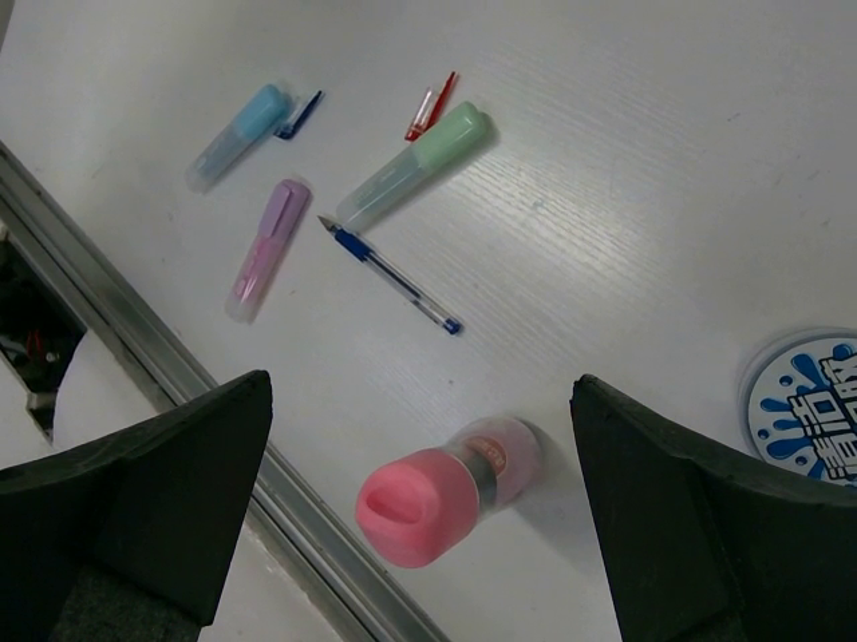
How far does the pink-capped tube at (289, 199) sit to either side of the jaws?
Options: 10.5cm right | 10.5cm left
10.5cm left

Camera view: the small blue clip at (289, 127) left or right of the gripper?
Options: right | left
left

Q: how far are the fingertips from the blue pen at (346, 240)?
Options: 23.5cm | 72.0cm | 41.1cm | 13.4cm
23.5cm

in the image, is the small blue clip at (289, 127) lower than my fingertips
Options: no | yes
no

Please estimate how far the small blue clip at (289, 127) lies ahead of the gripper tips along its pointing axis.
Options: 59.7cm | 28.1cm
28.1cm

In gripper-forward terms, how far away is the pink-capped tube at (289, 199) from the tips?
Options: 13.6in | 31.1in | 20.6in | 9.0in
9.0in

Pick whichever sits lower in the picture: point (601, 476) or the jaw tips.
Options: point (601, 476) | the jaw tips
point (601, 476)

